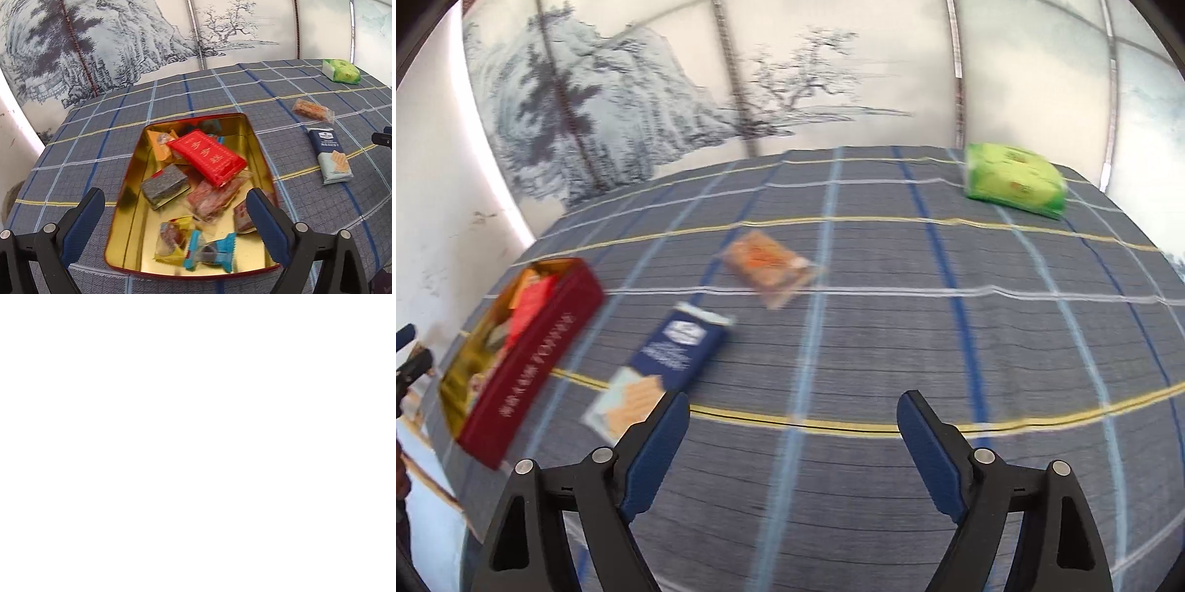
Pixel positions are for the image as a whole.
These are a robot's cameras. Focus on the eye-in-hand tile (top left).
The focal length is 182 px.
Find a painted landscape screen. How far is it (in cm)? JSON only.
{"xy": [118, 27], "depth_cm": 60.3}
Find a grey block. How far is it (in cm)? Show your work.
Pixel: (165, 190)
Edges: (146, 197), (183, 174)
Span in pixels = √((183 - 146)² + (197 - 174)²) = 44 px
Physical span ≈ 5.9 cm
Distance = focal length · physical span / span in pixels = 182 · 5.9 / 44 = 24.4 cm
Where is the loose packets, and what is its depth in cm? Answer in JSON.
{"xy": [328, 155], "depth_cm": 20.7}
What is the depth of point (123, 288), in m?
0.152
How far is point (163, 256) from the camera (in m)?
0.170
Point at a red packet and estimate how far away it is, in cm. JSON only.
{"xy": [208, 156], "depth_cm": 24.1}
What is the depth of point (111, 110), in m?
0.533
